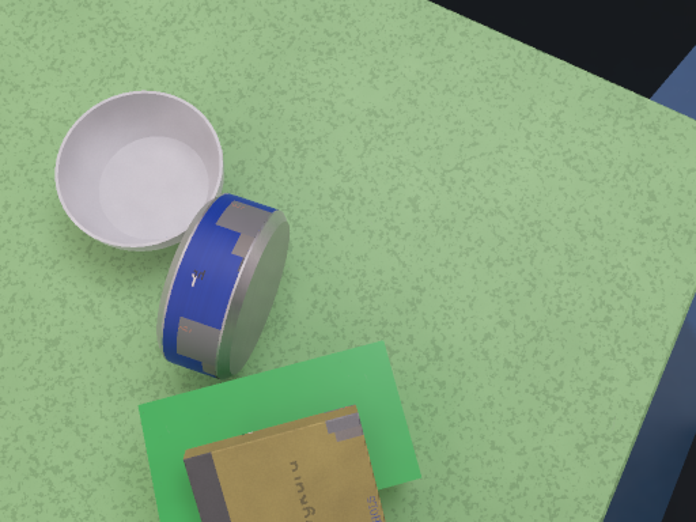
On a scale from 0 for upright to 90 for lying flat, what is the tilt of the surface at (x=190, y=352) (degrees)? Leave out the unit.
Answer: 30
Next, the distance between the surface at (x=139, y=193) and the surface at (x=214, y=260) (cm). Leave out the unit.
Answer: 11.1
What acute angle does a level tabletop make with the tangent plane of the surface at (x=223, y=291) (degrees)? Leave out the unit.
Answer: 13
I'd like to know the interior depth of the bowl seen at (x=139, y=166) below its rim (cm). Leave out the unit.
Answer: 2.9
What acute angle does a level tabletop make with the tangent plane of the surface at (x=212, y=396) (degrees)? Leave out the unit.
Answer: 0
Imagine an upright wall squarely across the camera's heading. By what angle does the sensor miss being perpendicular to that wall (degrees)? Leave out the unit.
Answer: 15
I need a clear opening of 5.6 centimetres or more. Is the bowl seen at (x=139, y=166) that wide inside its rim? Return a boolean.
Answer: true
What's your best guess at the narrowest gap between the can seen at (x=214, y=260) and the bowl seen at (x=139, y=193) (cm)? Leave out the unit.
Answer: 0.7
